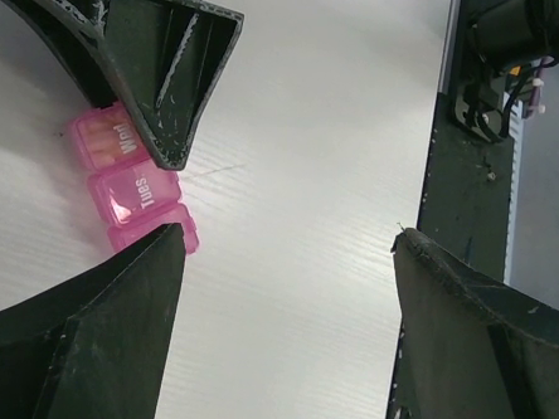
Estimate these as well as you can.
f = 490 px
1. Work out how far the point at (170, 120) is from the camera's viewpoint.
0.221 metres.
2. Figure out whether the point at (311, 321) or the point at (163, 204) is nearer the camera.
Closer: the point at (163, 204)
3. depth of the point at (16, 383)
Approximately 0.062 metres.
